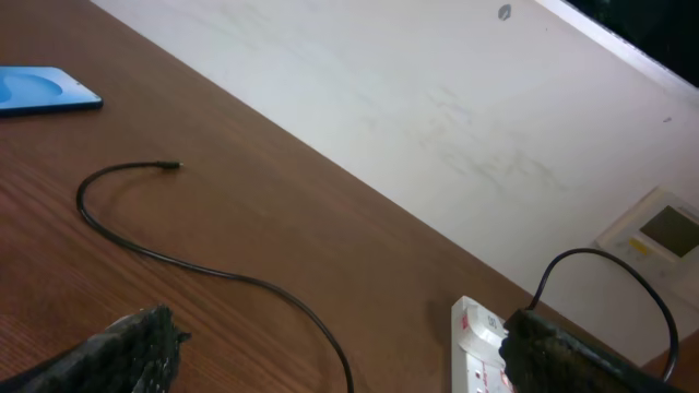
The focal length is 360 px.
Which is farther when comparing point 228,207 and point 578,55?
point 578,55

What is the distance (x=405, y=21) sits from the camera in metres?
0.530

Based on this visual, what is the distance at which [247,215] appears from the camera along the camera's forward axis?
1.296 ft

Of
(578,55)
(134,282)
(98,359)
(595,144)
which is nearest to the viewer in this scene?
(98,359)

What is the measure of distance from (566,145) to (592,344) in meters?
0.355

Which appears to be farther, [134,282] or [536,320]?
[134,282]

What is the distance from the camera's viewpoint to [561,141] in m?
0.537

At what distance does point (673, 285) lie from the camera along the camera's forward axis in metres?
0.560

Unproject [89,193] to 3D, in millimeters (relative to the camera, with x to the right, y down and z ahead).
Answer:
(-224, -2, 306)

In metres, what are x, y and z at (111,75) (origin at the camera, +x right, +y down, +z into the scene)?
(-0.320, -0.164, 0.480)

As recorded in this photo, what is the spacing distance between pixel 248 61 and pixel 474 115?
0.388 m

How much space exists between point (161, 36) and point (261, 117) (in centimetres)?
23.4

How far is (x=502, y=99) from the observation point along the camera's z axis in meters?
0.537

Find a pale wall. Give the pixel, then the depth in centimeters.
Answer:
(437, 121), 57.0 centimeters

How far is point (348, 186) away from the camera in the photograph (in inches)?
23.27

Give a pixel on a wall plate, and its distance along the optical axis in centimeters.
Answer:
(666, 228), 53.4 centimeters

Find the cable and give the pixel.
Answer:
(198, 269)

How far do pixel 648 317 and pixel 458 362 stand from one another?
46.8 centimetres

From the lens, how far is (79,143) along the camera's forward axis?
0.348 m

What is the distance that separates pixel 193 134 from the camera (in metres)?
0.470
